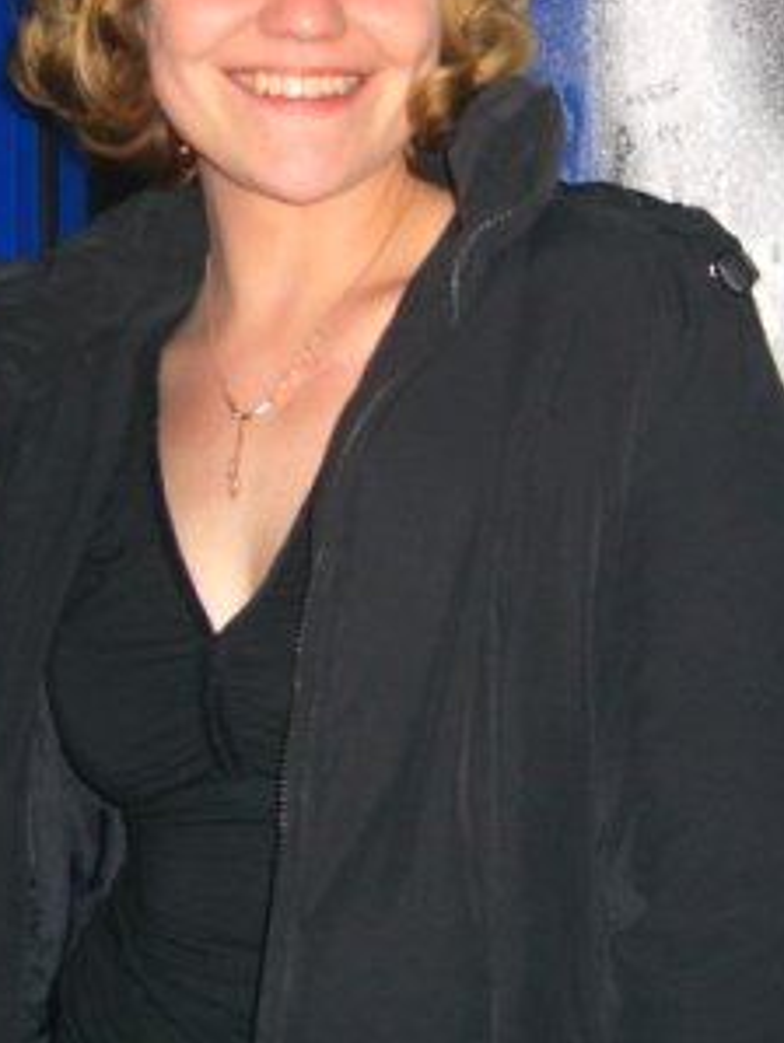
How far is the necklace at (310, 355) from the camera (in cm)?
111.5
